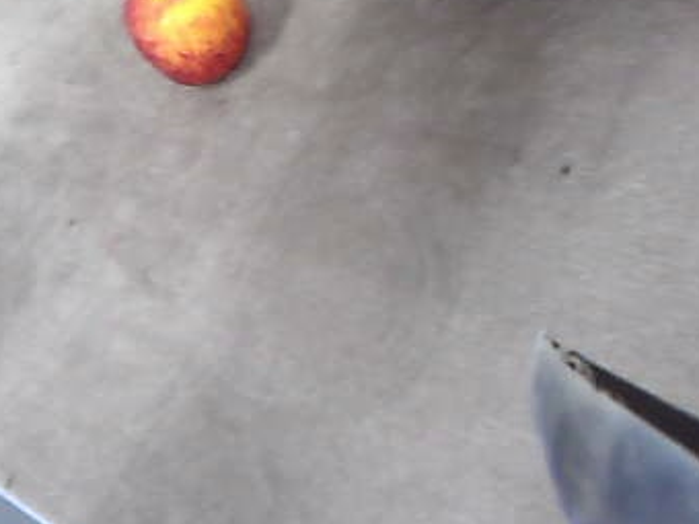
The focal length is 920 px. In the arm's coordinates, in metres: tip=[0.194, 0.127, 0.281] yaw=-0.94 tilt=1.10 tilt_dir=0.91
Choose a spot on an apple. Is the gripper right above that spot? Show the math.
Apple: pixel (188, 17)
Where the gripper would land: below the image
Error right in the image ≈ -0.137 m
Error up in the image ≈ 0.334 m
Image right, in the arm's axes = (cos(yaw), sin(yaw)) = (cos(-0.94), sin(-0.94)) = (0.590, -0.808)
Image up, in the arm's axes = (-sin(yaw), cos(yaw)) = (0.808, 0.590)
Move = error right × image right + error up × image up = -0.137 × (0.590, -0.808) + 0.334 × (0.808, 0.590) = (0.189, 0.308) m
Target = tip + move = (0.194, 0.127) + (0.189, 0.308) = (0.383, 0.435) m
Distance to move = √(0.189² + 0.308²) = 0.361 m
Lined up (within 0.02 m)? 0.361 ≥ 0.02, so no
